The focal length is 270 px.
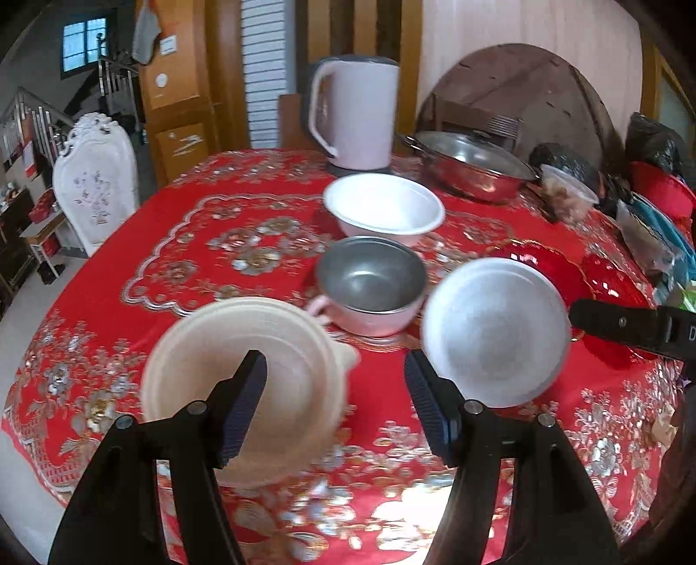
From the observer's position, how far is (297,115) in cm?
91.3

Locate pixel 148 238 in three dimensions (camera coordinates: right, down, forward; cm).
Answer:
(-30.8, -7.6, 36.2)

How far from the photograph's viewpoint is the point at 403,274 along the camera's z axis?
0.265 metres

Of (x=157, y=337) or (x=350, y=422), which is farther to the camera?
(x=157, y=337)

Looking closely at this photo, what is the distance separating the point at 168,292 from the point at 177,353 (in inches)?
5.33

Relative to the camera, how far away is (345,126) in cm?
42.9

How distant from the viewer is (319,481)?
151mm

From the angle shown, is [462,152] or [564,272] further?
[462,152]

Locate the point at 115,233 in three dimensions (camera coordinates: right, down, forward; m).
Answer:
(-0.424, -0.099, 0.384)

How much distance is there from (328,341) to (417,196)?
26.5cm

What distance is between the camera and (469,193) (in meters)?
0.435

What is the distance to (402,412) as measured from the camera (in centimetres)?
19.0

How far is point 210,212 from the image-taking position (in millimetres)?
409

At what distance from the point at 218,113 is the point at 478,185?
1.016m

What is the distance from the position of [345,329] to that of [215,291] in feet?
0.502

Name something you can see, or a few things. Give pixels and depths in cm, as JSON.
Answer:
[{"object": "metal bowl", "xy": [370, 283], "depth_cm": 28.1}]

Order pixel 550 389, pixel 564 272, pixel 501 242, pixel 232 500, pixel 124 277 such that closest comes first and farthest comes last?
pixel 232 500 < pixel 550 389 < pixel 564 272 < pixel 124 277 < pixel 501 242

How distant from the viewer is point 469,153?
513mm
